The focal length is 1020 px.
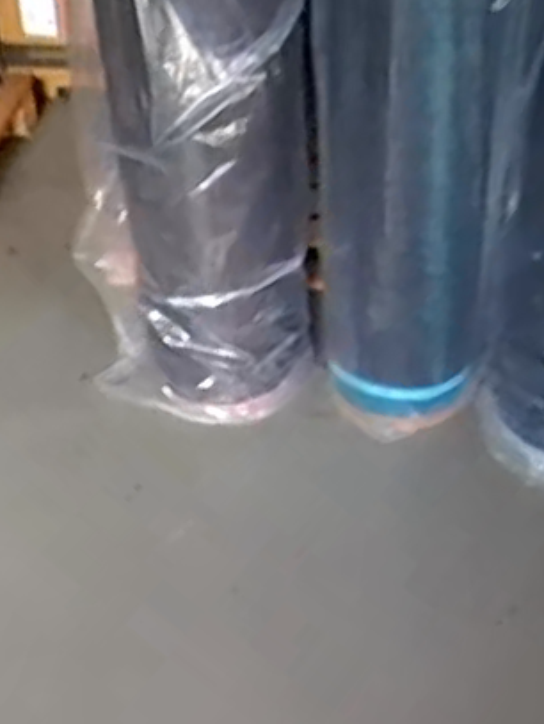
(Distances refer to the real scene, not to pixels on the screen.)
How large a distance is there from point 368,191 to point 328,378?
392mm

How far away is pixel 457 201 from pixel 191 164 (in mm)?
471

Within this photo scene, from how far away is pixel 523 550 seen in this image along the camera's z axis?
215.9cm

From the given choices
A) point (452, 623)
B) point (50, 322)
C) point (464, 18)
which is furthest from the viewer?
point (50, 322)

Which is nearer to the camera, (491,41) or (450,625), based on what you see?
(491,41)

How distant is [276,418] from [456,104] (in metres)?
0.719

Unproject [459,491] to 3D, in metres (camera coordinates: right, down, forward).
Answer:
(0.387, 0.268, 2.086)

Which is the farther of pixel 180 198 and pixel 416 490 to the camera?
pixel 416 490

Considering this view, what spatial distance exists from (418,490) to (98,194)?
88.4 cm

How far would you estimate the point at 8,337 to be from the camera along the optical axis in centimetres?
222.2

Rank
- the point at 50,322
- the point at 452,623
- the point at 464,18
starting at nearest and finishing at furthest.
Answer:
the point at 464,18, the point at 452,623, the point at 50,322

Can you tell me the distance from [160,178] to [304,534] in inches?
30.20

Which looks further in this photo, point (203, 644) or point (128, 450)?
point (128, 450)

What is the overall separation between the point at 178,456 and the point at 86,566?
0.279 metres

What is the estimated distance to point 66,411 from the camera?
6.963 feet

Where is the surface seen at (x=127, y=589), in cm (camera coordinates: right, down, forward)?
(-25.3, 40.1, 183.4)

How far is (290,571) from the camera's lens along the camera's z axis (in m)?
1.925

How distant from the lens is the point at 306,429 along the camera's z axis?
2.036 meters

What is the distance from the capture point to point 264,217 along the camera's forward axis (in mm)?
1901

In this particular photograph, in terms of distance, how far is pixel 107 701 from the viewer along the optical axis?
1.679 metres

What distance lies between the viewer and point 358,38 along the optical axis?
62.64 inches

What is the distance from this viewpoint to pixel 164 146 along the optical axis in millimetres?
1700

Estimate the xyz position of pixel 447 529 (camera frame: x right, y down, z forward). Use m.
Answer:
(0.365, 0.349, 2.110)
